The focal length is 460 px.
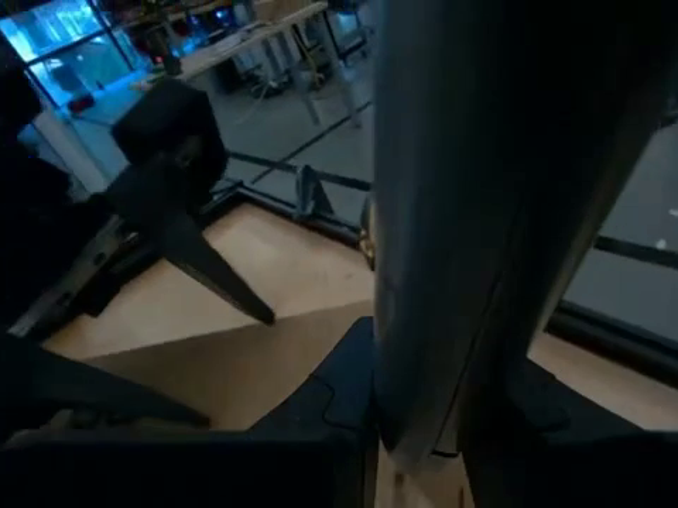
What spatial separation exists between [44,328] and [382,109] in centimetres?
21.0

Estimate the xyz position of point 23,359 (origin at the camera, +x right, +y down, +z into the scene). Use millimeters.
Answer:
(-117, 39, 178)

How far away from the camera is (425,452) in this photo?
0.080 metres

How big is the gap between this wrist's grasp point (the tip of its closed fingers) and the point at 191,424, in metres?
0.126

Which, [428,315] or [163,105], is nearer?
[428,315]

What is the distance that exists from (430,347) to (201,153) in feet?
0.654

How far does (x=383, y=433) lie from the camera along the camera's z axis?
8.2 centimetres

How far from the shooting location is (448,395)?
6.6 centimetres

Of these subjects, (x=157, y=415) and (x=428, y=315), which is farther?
(x=157, y=415)

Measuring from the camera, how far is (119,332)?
52.2 centimetres

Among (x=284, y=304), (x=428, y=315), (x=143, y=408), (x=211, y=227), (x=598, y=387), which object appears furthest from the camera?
(x=211, y=227)

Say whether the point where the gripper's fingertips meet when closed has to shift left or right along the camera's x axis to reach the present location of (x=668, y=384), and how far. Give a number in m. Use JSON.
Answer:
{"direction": "right", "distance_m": 0.184}

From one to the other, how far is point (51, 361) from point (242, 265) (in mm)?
365

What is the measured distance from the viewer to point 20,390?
17.5cm

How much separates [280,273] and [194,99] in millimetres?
300

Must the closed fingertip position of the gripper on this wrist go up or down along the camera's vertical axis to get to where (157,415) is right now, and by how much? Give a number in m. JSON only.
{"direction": "down", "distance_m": 0.046}

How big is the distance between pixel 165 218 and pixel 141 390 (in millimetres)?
73

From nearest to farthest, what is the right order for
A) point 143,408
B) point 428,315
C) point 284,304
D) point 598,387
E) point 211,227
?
point 428,315
point 143,408
point 598,387
point 284,304
point 211,227

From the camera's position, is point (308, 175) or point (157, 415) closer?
point (157, 415)

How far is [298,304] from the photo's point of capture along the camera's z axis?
450mm

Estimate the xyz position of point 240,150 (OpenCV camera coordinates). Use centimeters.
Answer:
(-65.5, -69.9, 315.7)

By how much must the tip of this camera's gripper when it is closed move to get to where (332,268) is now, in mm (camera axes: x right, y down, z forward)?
(-24, -4, 370)

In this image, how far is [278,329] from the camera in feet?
0.685

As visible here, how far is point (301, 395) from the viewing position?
0.224 ft

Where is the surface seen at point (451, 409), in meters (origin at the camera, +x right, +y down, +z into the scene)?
(0.017, 0.024, 0.068)

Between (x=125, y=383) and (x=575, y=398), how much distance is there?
0.176m

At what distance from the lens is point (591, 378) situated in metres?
0.285
